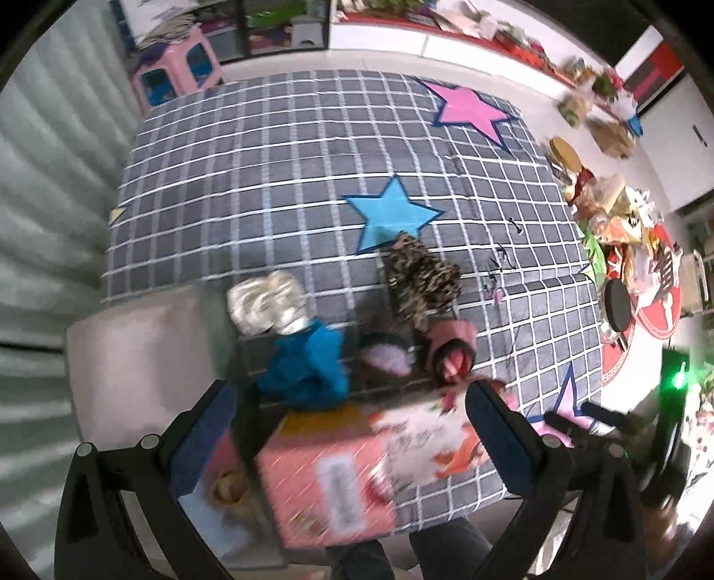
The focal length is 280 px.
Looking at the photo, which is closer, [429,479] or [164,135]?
[429,479]

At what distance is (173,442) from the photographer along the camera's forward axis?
6.4 cm

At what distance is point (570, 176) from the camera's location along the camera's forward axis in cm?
47.4

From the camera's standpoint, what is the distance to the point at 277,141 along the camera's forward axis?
343mm

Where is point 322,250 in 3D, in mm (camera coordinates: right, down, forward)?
(-33, -64, 321)

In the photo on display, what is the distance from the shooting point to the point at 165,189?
1.025 feet

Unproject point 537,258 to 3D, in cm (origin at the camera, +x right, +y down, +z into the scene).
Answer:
(29.3, -7.1, 35.3)

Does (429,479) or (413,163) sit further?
(413,163)

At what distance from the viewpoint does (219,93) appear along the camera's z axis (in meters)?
0.346

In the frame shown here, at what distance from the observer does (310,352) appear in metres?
0.246

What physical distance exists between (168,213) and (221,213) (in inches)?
3.46

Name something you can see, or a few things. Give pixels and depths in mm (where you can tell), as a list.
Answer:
- pink stool (178, 72)
- pink printed box (330, 481): 140 mm
- blue cloth (308, 365): 246 mm
- pale cushion (133, 357): 266 mm
- grey checked cloth (312, 169): 339 mm

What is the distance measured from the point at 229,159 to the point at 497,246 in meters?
0.409

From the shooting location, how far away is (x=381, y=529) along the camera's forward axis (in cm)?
13.6

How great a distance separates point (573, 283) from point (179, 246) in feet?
1.984

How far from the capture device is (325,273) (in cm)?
31.6

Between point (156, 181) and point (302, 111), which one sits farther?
point (302, 111)

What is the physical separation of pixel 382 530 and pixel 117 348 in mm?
369
